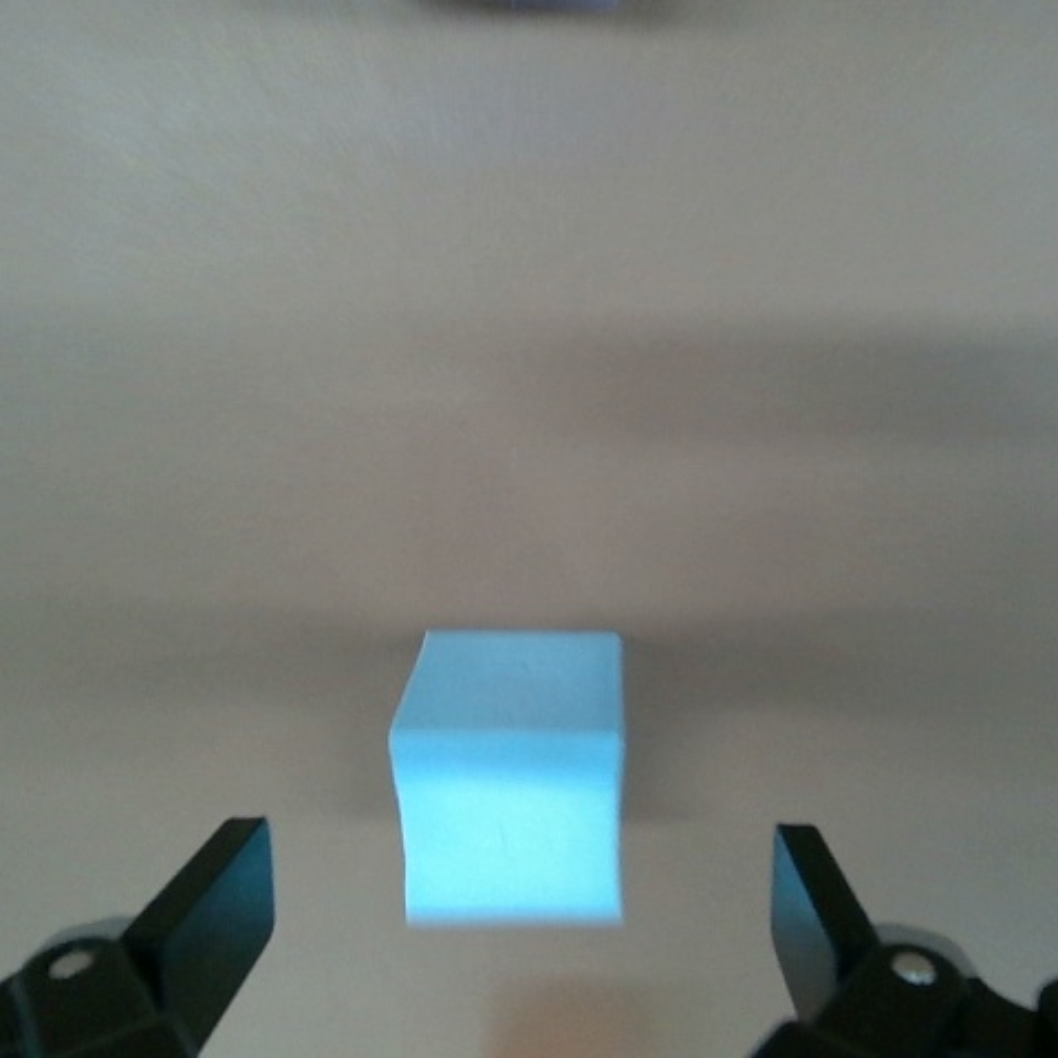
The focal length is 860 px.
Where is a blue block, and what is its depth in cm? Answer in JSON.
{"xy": [505, 732], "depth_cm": 22.5}
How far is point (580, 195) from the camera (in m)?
0.232
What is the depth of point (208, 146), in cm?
22.8
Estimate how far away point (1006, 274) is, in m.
0.239
